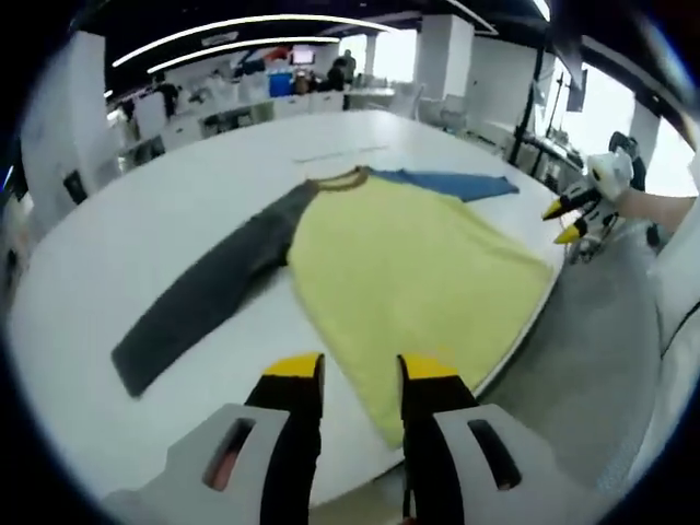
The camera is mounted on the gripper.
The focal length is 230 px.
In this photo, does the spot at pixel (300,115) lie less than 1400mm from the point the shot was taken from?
nope
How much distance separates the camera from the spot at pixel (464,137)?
3923mm
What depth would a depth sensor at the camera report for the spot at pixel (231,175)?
481mm
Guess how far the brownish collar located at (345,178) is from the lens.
463mm
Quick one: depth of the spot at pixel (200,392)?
159mm
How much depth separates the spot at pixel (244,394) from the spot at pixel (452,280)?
116mm
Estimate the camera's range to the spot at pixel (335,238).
326mm
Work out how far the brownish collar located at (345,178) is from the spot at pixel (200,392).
442mm
